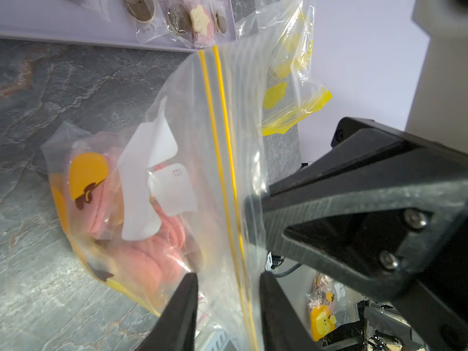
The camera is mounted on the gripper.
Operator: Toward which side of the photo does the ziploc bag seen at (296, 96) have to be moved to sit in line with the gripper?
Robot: left
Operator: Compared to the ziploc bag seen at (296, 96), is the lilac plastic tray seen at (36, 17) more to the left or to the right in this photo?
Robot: left
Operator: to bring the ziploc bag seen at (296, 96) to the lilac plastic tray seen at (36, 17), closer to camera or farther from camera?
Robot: closer
